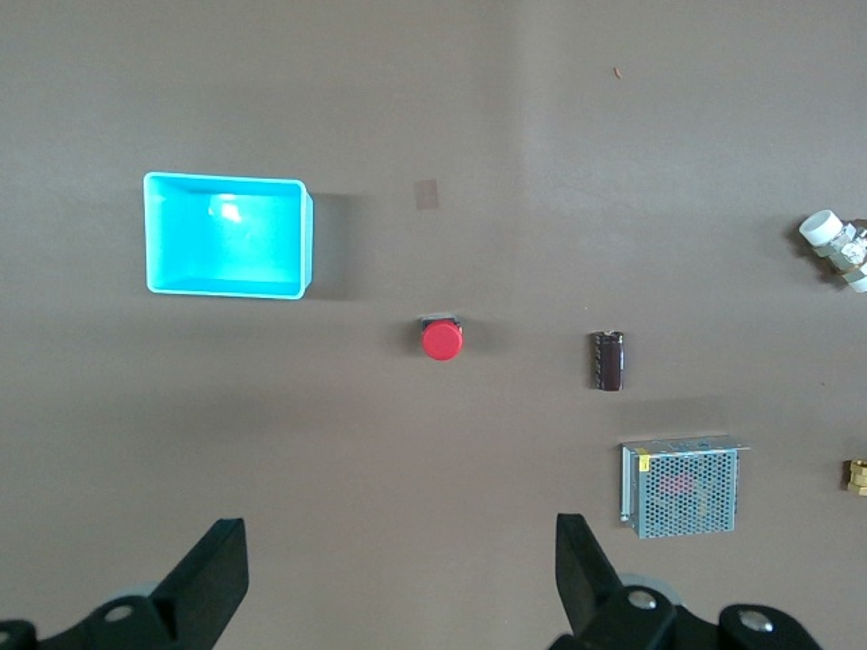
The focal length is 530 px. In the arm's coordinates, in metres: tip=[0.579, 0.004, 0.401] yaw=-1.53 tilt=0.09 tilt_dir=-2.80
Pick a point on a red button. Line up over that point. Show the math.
Red button: at (440, 337)
Spot straight below the gripper: (418, 324)
Offset right in the image ≈ 0.022 m
Offset up in the image ≈ -0.002 m
Image right, in the arm's axes = (cos(yaw), sin(yaw)) = (cos(-1.53), sin(-1.53)) = (0.041, -0.999)
Image up, in the arm's axes = (-sin(yaw), cos(yaw)) = (0.999, 0.041)
Move = offset right × image right + offset up × image up = 0.022 × (0.041, -0.999) + (-0.002) × (0.999, 0.041) = (-0.001, -0.022) m
Goal = tip + move = (0.579, 0.004) + (-0.001, -0.022) = (0.578, -0.018) m
Distance to move = √((-0.001)² + (-0.022)²) = 0.022 m
Already lined up (within 0.02 m)? 0.022 ≥ 0.02, so no
